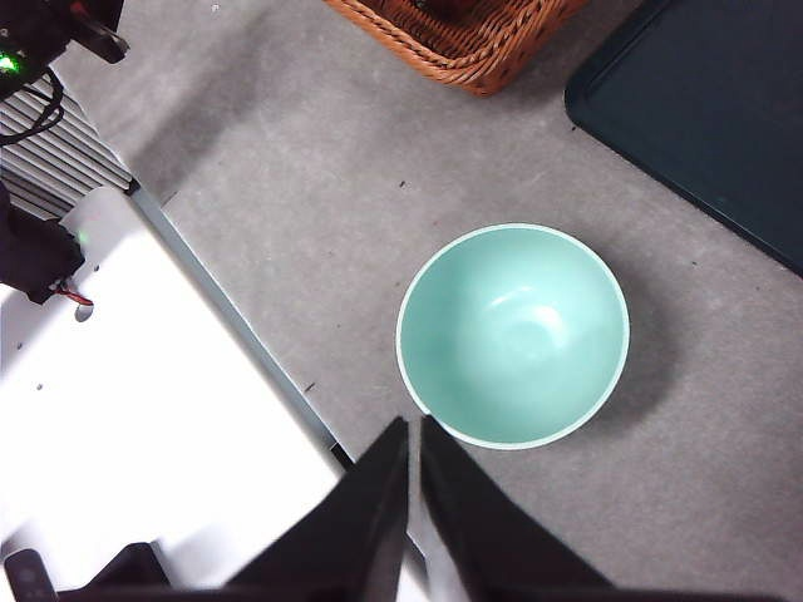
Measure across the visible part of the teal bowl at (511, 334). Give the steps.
Physical size ≈ 11.8 cm
Edge pixels: (433, 256), (591, 415)
Size in the image = sqrt((591 - 433)^2 + (415 - 256)^2) = 224 px
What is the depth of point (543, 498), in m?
0.31
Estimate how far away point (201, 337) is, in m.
0.42
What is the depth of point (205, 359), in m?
0.41
